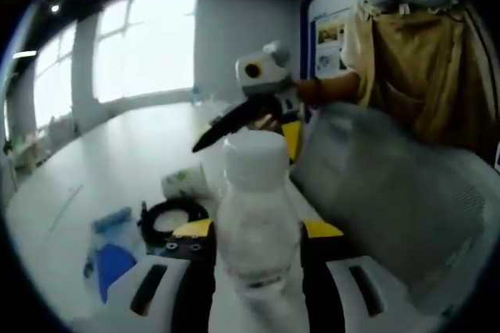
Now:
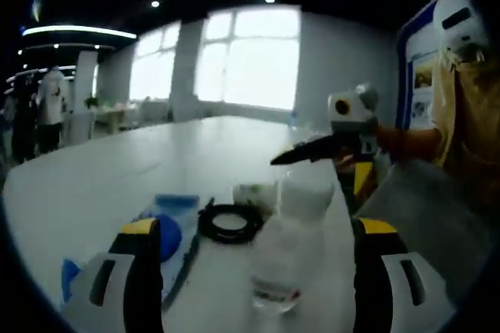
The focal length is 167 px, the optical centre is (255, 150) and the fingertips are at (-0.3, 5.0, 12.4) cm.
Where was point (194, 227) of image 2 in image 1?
[141, 242]
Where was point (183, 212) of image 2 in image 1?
[123, 230]
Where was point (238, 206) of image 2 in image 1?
[173, 201]
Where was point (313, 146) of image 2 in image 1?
[230, 118]
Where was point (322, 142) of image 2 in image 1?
[238, 111]
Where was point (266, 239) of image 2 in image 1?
[230, 224]
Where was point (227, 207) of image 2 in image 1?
[162, 206]
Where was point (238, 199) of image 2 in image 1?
[169, 193]
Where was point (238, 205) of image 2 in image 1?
[172, 200]
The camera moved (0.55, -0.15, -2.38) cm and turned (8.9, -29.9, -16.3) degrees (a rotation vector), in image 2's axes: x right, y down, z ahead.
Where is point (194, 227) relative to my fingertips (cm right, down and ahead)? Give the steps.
Same point in image 1: (141, 242)
Lens distortion: too large to triangulate
Estimated depth ~ 23.4 cm
Right of the camera ~ -9.9 cm
Down from the camera ~ 12.4 cm
Offset = (right, down, depth) - fingertips = (-9.9, 12.4, 23.4) - (-0.3, 5.0, 12.4) = (-9.6, 7.4, 11.0) cm
Between the fingers? no
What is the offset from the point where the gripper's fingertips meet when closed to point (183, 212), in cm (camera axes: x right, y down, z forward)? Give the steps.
Same point in image 1: (123, 230)
Lens distortion: too large to triangulate
Estimated depth ~ 26.8 cm
Right of the camera ~ -13.0 cm
Down from the camera ~ 11.1 cm
Offset = (right, down, depth) - fingertips = (-13.0, 11.1, 26.8) - (-0.3, 5.0, 12.4) = (-12.7, 6.1, 14.4) cm
Between the fingers? no
